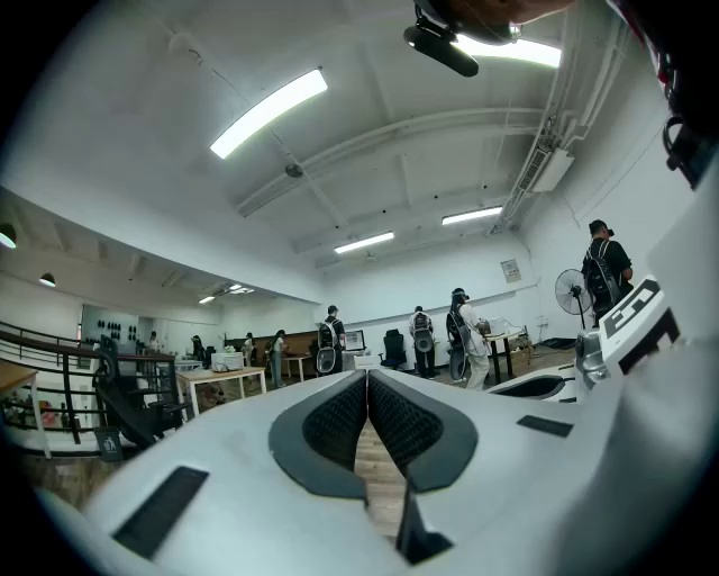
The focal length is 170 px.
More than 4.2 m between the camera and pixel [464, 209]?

no

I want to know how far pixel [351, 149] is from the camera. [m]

about 1.84 m

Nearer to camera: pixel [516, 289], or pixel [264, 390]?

pixel [264, 390]

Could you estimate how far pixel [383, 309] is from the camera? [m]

about 4.14 m

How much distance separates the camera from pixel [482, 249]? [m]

about 3.64 m

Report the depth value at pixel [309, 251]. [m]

about 3.83 m

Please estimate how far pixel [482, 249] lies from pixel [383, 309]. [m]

about 2.92 m

